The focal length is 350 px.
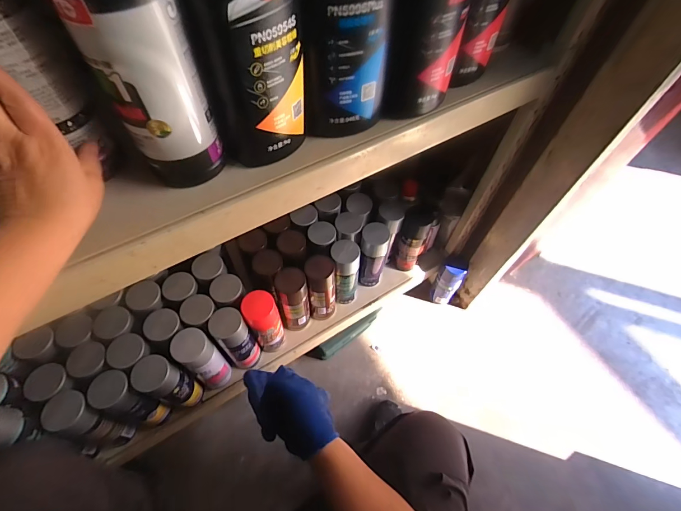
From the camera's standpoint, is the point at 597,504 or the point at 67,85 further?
the point at 597,504

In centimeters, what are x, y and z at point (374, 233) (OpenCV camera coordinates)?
(7.4, -4.8, 75.4)

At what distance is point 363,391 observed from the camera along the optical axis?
36.27 inches

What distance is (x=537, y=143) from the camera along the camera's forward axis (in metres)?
0.618

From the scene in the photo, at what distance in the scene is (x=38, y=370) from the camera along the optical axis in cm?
58.4

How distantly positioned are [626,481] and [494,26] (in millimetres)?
1044

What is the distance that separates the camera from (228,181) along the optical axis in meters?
0.376

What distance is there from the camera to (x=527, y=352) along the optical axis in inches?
47.04

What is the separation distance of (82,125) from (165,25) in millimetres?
141

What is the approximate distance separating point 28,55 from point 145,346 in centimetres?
49.8

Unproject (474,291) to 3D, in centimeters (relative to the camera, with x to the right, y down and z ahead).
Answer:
(36.9, 10.1, 96.0)

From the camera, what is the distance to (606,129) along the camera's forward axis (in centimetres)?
51.6

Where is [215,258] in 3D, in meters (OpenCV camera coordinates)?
(-0.259, 0.007, 0.723)

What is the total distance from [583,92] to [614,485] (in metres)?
0.910

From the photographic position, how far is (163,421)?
72.0cm

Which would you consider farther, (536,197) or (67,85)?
(536,197)

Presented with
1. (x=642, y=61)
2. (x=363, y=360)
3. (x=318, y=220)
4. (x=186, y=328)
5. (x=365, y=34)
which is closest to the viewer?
(x=365, y=34)

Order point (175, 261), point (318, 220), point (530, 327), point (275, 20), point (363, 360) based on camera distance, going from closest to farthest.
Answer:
point (275, 20) → point (175, 261) → point (318, 220) → point (363, 360) → point (530, 327)

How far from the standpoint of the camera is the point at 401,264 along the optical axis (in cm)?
91.6

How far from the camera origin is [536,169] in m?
0.635

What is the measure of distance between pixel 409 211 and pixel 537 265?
0.606 m

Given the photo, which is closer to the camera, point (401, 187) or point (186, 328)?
point (186, 328)

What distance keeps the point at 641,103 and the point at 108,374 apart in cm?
90.4
